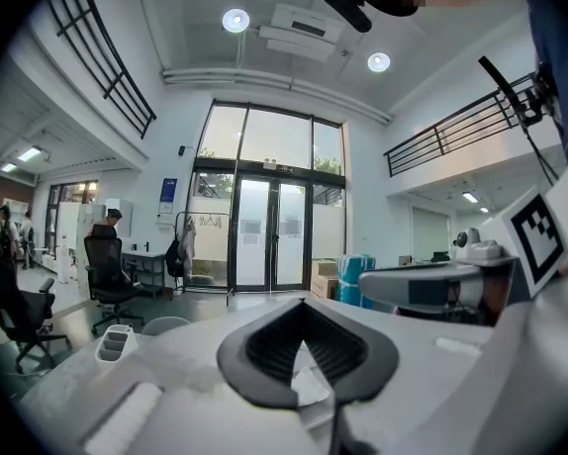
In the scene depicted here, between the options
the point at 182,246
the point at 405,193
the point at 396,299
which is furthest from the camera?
the point at 405,193

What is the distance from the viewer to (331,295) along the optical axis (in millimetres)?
2248

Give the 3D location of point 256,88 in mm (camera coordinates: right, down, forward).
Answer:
(-698, -3175, 2658)

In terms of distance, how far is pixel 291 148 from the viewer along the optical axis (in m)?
3.108

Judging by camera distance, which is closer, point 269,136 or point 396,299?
point 396,299

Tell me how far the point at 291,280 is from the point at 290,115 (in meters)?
3.879

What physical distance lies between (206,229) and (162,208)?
905 millimetres

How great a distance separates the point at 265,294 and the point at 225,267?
3.013ft

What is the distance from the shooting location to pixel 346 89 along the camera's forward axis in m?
2.596

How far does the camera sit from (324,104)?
289.3cm

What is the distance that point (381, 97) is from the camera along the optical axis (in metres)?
2.544

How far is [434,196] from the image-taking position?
3.028 metres

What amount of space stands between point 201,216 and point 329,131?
3595mm

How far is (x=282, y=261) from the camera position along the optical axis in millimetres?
2952

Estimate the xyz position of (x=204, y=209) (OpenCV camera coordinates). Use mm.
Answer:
(-1542, -345, 2725)

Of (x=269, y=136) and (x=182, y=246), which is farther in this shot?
(x=269, y=136)

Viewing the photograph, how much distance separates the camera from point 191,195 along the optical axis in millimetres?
2695

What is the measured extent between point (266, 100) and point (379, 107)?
2981 millimetres

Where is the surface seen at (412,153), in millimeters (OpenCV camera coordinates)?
(2848, -1669, 2435)

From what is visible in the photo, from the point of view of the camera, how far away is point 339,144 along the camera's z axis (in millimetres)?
3350

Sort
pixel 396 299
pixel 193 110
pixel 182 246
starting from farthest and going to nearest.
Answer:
1. pixel 193 110
2. pixel 182 246
3. pixel 396 299

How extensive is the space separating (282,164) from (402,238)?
349.5 cm

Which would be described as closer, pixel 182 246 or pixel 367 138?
pixel 182 246
